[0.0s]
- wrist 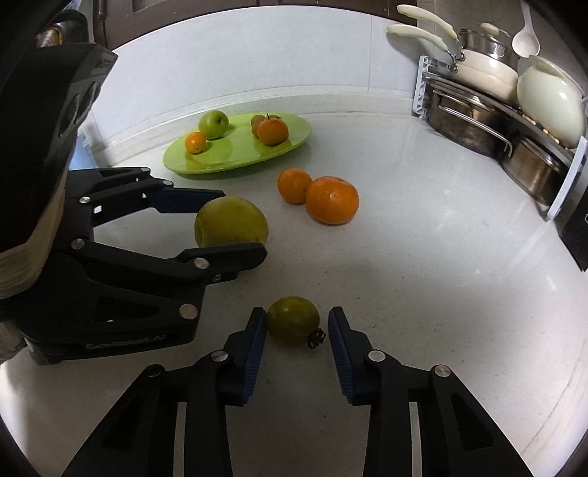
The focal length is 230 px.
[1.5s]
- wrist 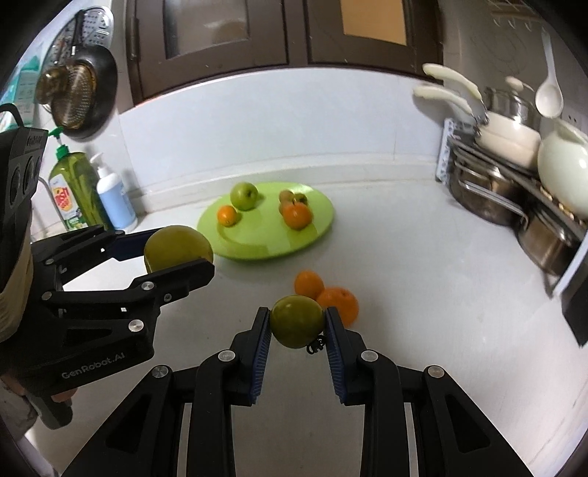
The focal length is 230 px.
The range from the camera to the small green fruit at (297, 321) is 4.1 inches.
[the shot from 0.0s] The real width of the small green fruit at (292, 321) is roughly 1.1 inches.
